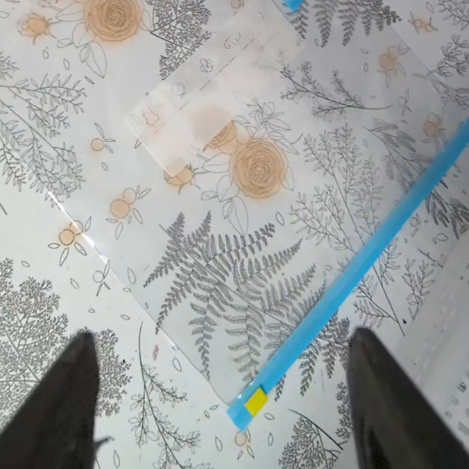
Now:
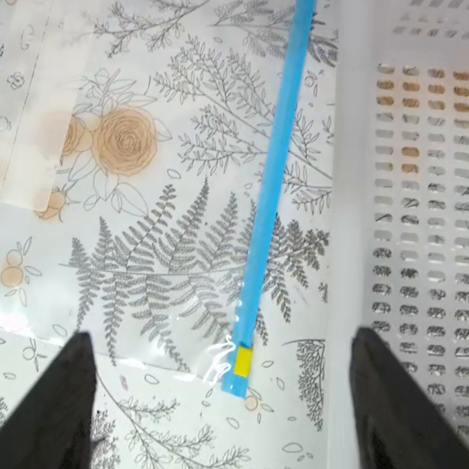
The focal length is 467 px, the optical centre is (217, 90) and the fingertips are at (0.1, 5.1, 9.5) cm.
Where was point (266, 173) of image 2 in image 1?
[347, 269]
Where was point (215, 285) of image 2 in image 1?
[263, 326]
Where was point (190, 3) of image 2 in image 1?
[360, 101]
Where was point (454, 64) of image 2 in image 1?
out of view
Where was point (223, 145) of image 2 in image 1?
[327, 223]
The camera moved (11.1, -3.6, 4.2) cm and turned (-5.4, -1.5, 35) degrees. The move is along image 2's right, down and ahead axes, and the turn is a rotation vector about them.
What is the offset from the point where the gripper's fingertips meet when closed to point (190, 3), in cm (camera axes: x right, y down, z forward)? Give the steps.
Match in image 1: (360, 101)
Lens distortion: small
With the camera's turn undone = (360, 101) rotated by (5.4, 1.5, -35) degrees = (341, -30)
Disparity in x = 341 - 190 = 151 px
Pixels from centre = 341 - 217 = 124 px
Depth = (focal length * move right - pixels from centre * move ahead) / disparity = (467 * 11.1 - 124 * 4.2) / 151 = (5183.7 - 520.8) / 151 = 4662.9 / 151 = 30.9 cm
Right of the camera ≈ -1.8 cm
Down from the camera ≈ -5.4 cm
Offset = (right, down, depth) - fingertips = (-1.8, -5.4, 30.9) - (0.1, 5.1, 9.5) = (-1.9, -10.5, 21.4) cm
Between the fingers? no
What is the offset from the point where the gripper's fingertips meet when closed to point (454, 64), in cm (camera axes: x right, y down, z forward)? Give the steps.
Match in image 1: out of view, so can't triangulate
Depth by eye ≈ 29.7 cm
Right of the camera = (x - centre x) * depth / focal length = (454 - 217) * 29.7 / 467 = 15.1 cm
Down from the camera = (y - centre y) * depth / focal length = (64 - 90) * 29.7 / 467 = -1.7 cm
Offset = (right, down, depth) - fingertips = (15.1, -1.7, 29.7) - (0.1, 5.1, 9.5) = (15.0, -6.8, 20.2) cm
Between the fingers? no
